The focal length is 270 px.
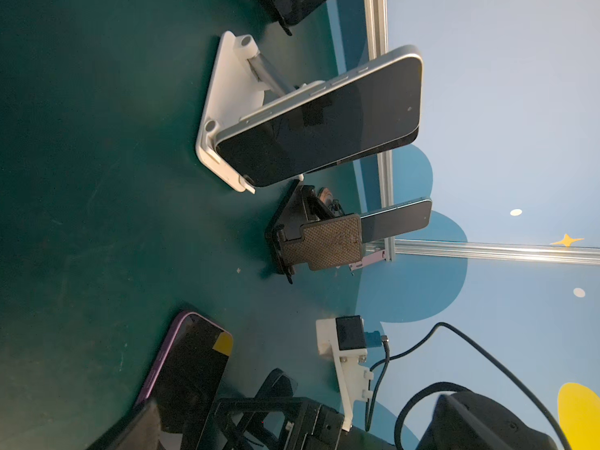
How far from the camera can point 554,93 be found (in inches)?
20.82

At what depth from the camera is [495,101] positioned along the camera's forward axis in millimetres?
562

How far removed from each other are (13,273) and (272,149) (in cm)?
15.9

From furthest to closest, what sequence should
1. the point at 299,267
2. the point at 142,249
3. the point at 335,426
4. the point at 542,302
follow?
the point at 542,302, the point at 299,267, the point at 335,426, the point at 142,249

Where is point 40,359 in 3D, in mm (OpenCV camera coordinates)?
(-120, 58, 119)

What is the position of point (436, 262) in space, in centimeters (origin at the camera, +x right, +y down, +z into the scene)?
(47.3, 12.7, 94.2)

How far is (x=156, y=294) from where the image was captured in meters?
0.176

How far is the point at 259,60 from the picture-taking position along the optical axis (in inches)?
9.50

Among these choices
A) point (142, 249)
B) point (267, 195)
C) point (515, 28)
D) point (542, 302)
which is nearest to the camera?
point (142, 249)

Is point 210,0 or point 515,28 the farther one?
point 515,28

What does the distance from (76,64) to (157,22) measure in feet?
0.209

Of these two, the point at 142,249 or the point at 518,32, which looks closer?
the point at 142,249

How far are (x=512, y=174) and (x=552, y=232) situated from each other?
0.269 meters

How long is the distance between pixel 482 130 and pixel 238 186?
23.61 inches

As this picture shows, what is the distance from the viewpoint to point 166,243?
184 mm

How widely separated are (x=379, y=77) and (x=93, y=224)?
18.0 centimetres

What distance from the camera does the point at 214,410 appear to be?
21.9 cm

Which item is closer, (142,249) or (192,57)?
(142,249)

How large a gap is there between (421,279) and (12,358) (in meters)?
0.979

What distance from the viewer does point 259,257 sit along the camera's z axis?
294 mm

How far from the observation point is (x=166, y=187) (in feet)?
0.601

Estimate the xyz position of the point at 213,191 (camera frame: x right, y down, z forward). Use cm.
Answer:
(-7.2, -2.4, 22.6)

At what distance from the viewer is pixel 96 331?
14.1cm
